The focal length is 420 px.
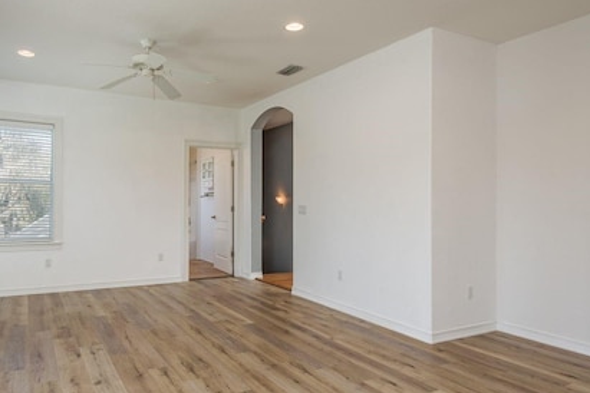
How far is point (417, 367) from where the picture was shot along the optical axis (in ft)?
10.7

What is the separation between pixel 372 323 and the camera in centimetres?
443

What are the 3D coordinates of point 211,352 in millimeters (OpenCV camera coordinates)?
(-690, 1276, 3403)

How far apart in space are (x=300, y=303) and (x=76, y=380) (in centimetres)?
293

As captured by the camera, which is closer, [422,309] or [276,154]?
[422,309]

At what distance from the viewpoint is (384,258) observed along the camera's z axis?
173 inches

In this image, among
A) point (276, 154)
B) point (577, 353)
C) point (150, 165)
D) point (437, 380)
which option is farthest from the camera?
point (276, 154)

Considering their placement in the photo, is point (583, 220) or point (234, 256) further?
point (234, 256)

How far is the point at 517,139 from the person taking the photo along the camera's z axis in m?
4.24

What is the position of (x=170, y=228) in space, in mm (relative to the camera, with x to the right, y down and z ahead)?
(-1893, 488, 6197)

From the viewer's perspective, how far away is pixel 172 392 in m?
2.64

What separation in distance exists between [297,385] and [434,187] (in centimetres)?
210

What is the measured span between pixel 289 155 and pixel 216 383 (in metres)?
5.39

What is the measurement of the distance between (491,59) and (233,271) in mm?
4715

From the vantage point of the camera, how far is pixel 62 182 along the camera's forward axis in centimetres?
535

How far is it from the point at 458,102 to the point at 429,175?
2.53 feet

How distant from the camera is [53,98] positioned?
17.5 ft

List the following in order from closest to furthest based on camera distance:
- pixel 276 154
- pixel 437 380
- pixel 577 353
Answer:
pixel 437 380
pixel 577 353
pixel 276 154

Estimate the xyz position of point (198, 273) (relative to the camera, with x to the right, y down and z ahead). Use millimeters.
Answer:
(-1689, 1336, 7209)

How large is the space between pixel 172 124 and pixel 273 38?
2.83 metres

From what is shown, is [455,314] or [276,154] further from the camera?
[276,154]

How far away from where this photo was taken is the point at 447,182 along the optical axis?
159 inches

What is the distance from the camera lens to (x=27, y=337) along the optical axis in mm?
3516
